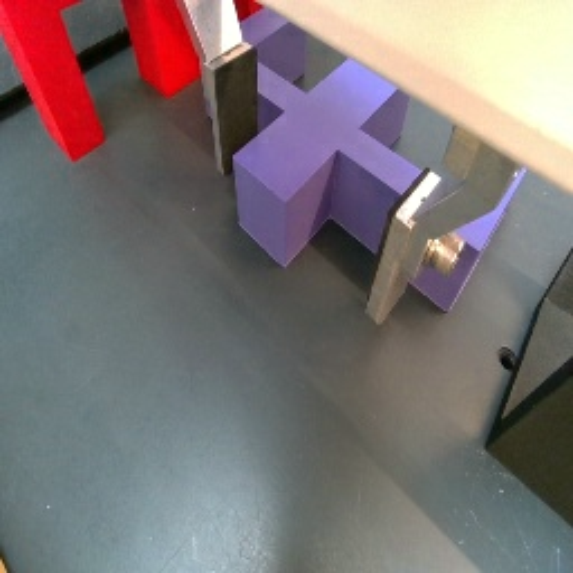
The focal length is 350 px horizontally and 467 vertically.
In this photo, of the red block at (59, 81) and point (251, 466), the more distant one is the red block at (59, 81).
As far as I can tell, point (189, 139) is 198 mm from the camera.
Seen from the camera, of point (283, 442) and point (77, 276) the further one is point (77, 276).
From where the picture was taken, point (186, 388) is about 132 mm away.
Point (305, 498) lies at roughly 115 mm from the camera.
The camera is separated from point (233, 352) by 139 mm.
